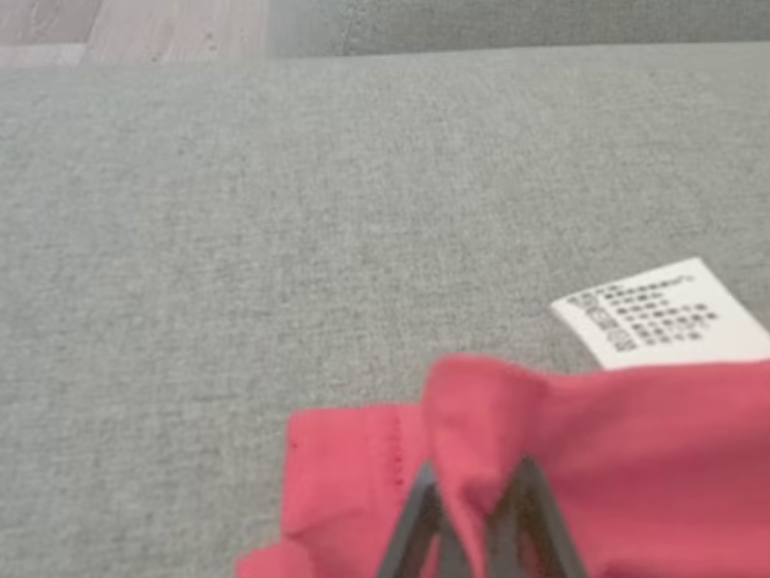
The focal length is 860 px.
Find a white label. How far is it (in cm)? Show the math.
Location: (670, 314)
Endpoints: (558, 320), (745, 307)
Apparent size = sqrt((745 - 558)^2 + (320 - 307)^2) = 187 px
Real size: about 4.0 cm
Distance = focal length * real size / apparent size = 860 * 4.0 / 187 = 18.4 cm
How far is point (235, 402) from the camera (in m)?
0.17
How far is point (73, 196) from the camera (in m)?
0.21
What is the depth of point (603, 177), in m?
0.22
